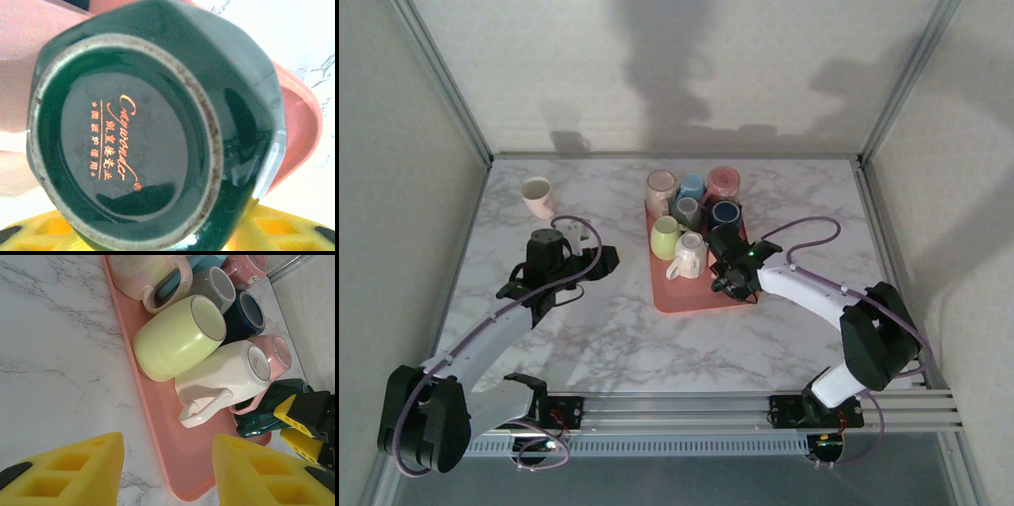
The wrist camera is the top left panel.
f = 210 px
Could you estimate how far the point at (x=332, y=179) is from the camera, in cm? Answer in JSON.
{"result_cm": 13.1}
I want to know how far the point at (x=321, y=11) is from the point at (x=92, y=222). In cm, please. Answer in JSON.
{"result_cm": 15.8}
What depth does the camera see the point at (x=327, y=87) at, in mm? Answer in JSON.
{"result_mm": 124}
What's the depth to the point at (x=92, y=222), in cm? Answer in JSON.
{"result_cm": 5.8}
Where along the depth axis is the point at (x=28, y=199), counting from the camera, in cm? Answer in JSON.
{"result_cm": 22.5}
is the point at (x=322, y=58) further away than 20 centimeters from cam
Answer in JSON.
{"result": false}
